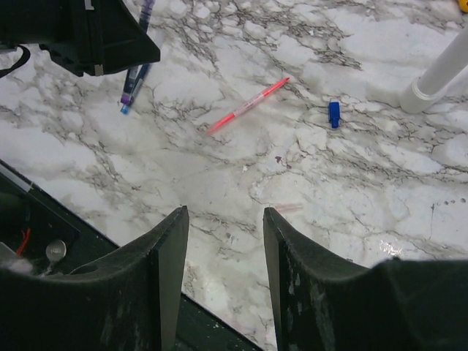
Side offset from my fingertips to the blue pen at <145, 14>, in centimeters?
left by 8.1 centimeters
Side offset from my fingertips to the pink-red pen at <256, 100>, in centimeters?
right by 3.5 centimeters
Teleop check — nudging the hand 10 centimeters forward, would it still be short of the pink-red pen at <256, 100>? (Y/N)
Y
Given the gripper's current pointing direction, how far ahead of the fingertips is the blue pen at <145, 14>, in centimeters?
about 21.5 centimeters
